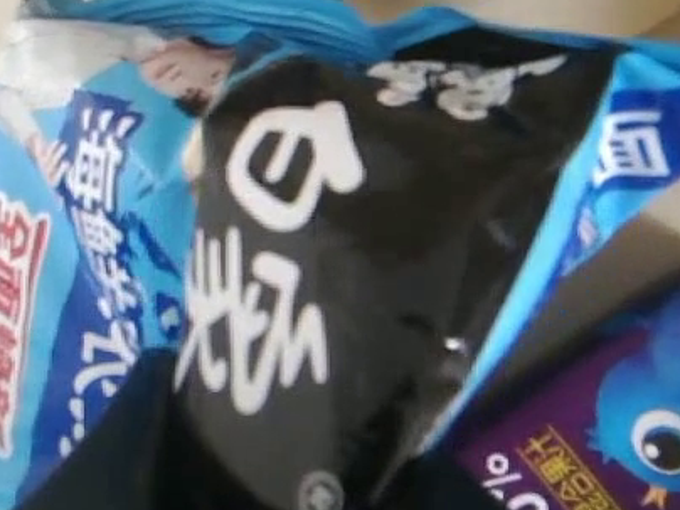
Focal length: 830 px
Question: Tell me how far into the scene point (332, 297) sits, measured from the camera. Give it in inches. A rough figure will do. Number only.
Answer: 3

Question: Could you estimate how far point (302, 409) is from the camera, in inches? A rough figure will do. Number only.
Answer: 3

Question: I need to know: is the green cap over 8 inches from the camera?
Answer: no green cap in view

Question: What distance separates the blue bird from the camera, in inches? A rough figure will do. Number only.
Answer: 5

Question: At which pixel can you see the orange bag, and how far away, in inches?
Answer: not in frame

